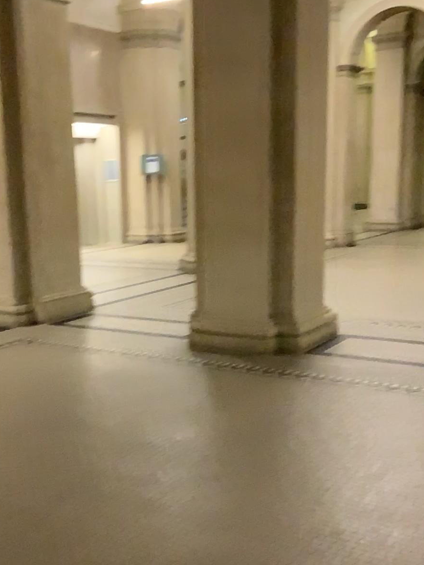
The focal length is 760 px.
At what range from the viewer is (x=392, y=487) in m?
3.37

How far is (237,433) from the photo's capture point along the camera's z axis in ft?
13.4

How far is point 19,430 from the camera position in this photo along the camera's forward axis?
4117 millimetres

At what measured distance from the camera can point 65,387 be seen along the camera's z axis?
4884mm

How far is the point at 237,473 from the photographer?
3547mm

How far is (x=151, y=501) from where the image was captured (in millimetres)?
3226

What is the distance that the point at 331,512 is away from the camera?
10.2 ft

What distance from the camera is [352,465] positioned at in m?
3.63
